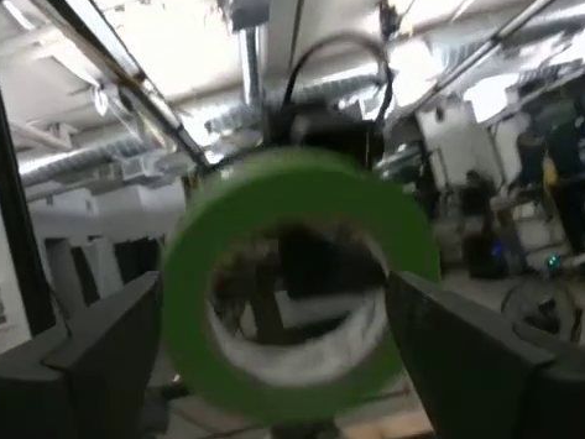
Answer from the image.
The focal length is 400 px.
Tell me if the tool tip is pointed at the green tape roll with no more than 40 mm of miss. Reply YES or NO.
YES
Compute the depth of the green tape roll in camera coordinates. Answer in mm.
147 mm
